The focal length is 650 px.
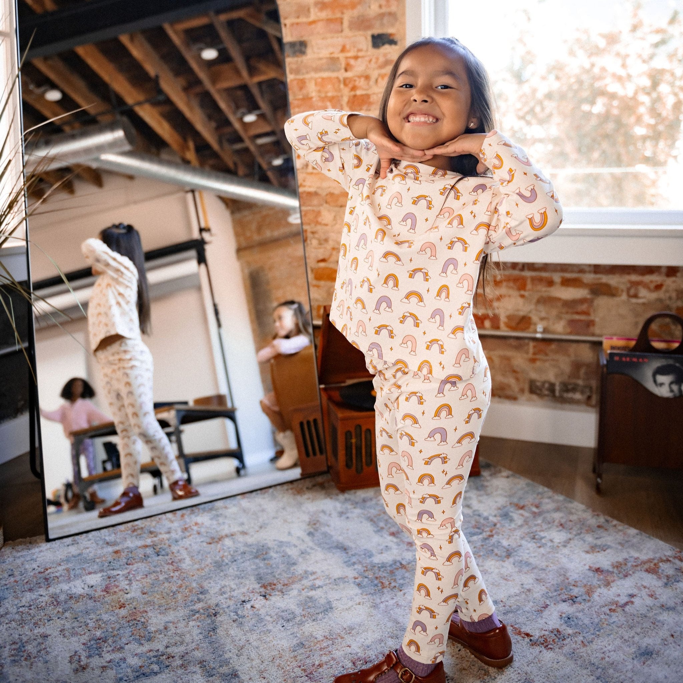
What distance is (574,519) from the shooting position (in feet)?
6.89

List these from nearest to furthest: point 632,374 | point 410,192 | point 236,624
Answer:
point 410,192, point 236,624, point 632,374

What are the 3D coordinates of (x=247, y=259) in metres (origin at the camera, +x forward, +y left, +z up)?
(2.41, 0.34, 0.30)

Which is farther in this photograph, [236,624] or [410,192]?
[236,624]

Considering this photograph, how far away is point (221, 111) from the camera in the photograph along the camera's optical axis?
2.37 meters

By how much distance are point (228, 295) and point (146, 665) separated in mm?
1251

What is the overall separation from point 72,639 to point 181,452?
0.75m

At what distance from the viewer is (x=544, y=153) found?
8.45 ft

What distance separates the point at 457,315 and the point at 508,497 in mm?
1222

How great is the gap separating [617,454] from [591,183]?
1036mm

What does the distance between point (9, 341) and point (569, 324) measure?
2.18 m

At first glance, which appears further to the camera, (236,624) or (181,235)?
(181,235)

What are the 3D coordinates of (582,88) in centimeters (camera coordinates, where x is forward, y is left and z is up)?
(246, -91, 95)

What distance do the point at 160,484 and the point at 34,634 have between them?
671 mm

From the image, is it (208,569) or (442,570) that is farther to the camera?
(208,569)

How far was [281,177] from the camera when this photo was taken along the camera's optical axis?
2436 millimetres

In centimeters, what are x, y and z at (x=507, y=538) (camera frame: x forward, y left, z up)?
(200, -51, -60)

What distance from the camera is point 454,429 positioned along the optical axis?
1272 millimetres

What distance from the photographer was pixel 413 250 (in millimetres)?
1265

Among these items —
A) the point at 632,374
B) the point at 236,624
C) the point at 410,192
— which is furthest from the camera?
the point at 632,374

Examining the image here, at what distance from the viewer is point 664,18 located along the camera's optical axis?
2.30 metres

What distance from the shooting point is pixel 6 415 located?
2.42m

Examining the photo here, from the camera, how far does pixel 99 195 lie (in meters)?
2.25
